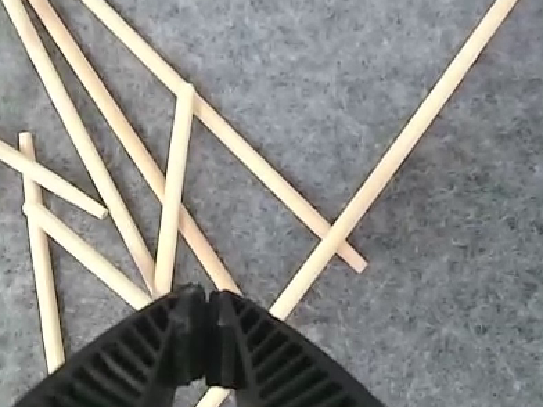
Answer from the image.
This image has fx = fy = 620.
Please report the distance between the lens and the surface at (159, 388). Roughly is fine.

4 inches

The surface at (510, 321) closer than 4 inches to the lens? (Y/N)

N

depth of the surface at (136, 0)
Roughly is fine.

9 inches

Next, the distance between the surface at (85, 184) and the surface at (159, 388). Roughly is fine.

5 inches

